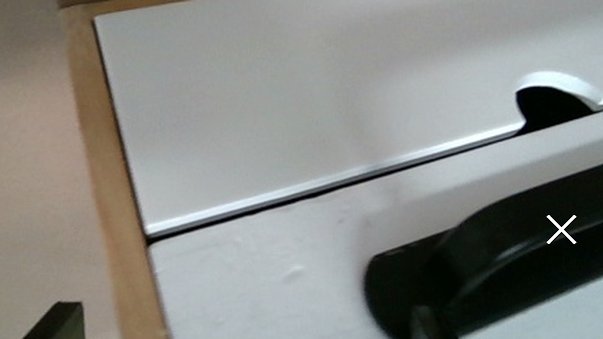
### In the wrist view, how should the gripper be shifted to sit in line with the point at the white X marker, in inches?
3.6 inches to the right; 1.1 inches up

